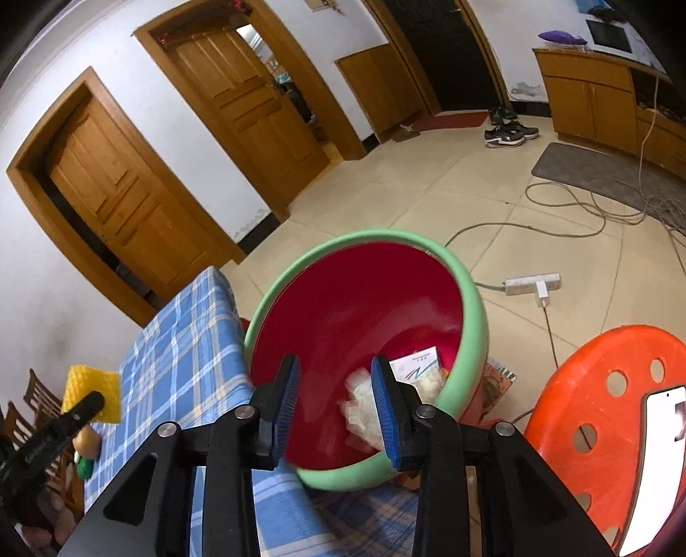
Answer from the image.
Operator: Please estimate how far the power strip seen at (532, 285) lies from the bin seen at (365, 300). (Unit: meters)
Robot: 0.61
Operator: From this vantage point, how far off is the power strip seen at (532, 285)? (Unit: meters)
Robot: 0.62
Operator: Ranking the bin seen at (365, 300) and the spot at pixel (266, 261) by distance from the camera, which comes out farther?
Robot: spot at pixel (266, 261)
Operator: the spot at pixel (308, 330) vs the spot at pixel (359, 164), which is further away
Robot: spot at pixel (359, 164)
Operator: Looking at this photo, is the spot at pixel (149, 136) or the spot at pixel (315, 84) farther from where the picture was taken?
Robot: spot at pixel (315, 84)
